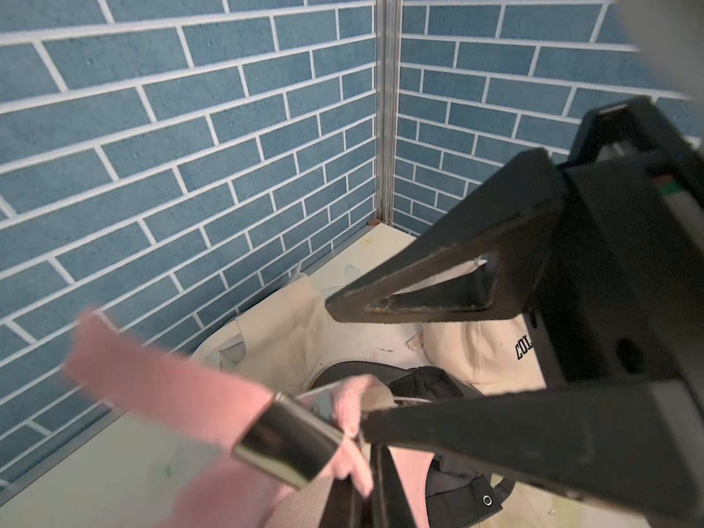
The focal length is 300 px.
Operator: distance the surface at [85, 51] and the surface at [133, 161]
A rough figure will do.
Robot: 10 centimeters
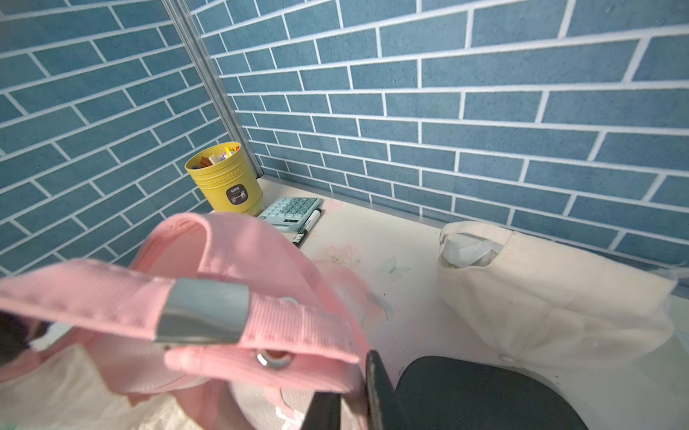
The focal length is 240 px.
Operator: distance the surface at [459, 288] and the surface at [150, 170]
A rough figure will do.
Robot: 73 centimeters
